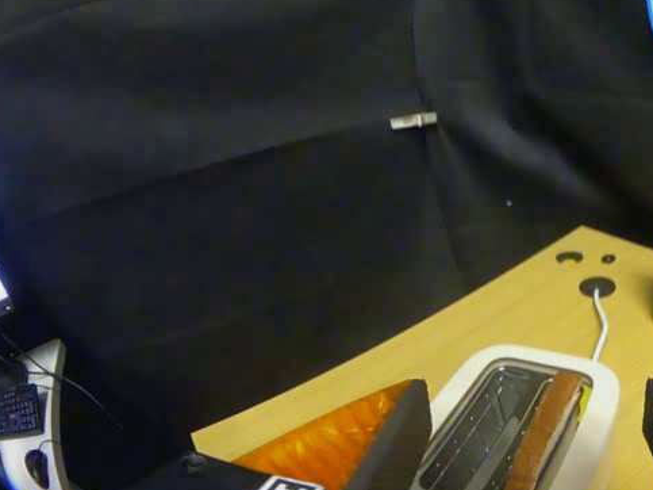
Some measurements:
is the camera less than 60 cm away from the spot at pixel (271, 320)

no

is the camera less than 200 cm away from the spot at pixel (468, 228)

yes

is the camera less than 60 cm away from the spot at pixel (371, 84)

no

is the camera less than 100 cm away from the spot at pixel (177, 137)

yes

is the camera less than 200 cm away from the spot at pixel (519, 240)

yes

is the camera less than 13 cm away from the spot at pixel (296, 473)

yes

